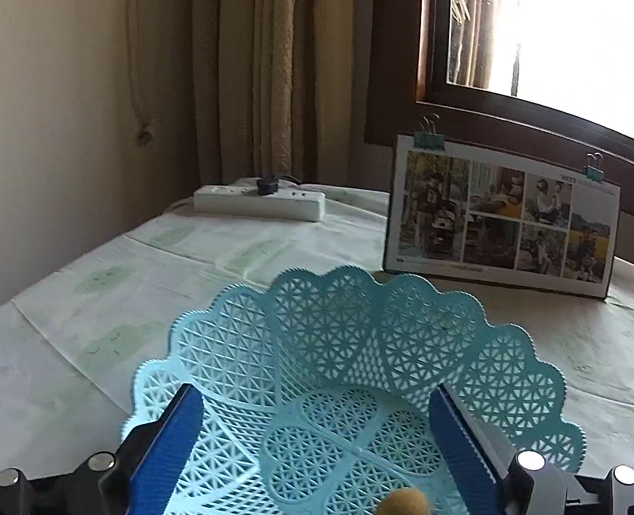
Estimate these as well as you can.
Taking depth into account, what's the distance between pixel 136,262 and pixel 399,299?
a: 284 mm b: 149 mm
a

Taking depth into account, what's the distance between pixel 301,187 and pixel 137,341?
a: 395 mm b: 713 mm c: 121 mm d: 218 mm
a

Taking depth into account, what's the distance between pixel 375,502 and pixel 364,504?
6 mm

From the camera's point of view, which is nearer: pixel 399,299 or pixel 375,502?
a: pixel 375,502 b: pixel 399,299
a

